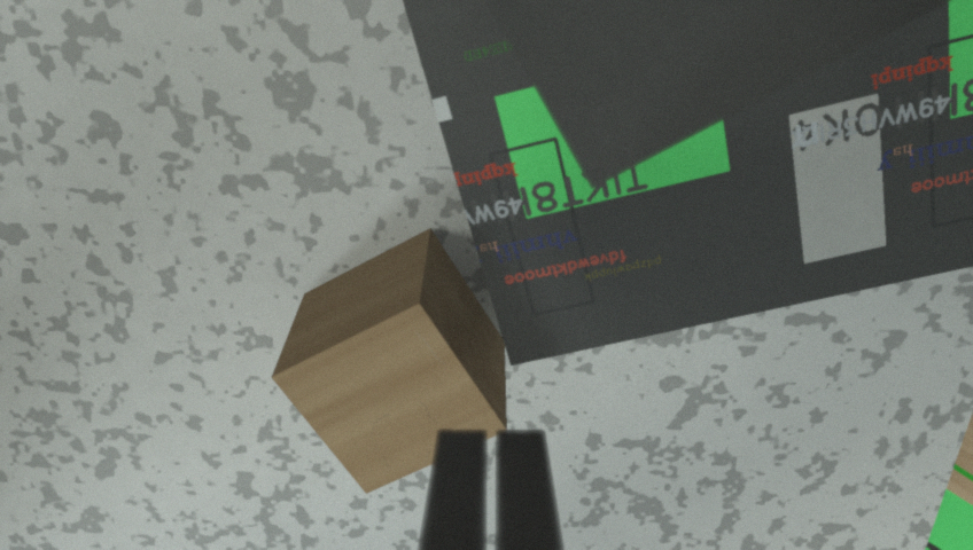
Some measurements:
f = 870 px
What is the remaining forward travel for the fingers to reach point (x=308, y=547)?
(1) 11.1 centimetres
(2) 16.3 centimetres
(3) 7.6 centimetres
1
What is the remaining forward travel for the fingers to reach the cube seen at (x=394, y=361)?
(1) 1.9 centimetres
(2) 7.3 centimetres
(3) 1.0 centimetres
(4) 3.7 centimetres
2
What is the remaining forward travel for the fingers to reach point (x=23, y=23)?
(1) 5.0 centimetres
(2) 10.7 centimetres
2
What is the remaining forward travel for the fingers to reach point (x=780, y=323)?
(1) 43.2 centimetres
(2) 5.5 centimetres
(3) 21.8 centimetres
(4) 11.0 centimetres
4
Please give the horizontal and the vertical move that line up the jaws with point (x=23, y=23).
(1) left: 9.9 centimetres; up: 3.5 centimetres
(2) right: 9.9 centimetres; up: 3.5 centimetres
(3) right: 9.9 centimetres; down: 3.5 centimetres
(4) left: 9.9 centimetres; down: 3.5 centimetres
1
Relative to the hand, does the cube seen at (x=394, y=361) fall on the left or right?
(1) left
(2) right
1
Calculate the tool-frame translation, excluding approach, that aligns the gripper with point (x=308, y=547).
(1) left: 5.3 centimetres; down: 11.5 centimetres
(2) right: 5.3 centimetres; down: 11.5 centimetres
(3) left: 5.3 centimetres; up: 11.5 centimetres
(4) right: 5.3 centimetres; up: 11.5 centimetres
1
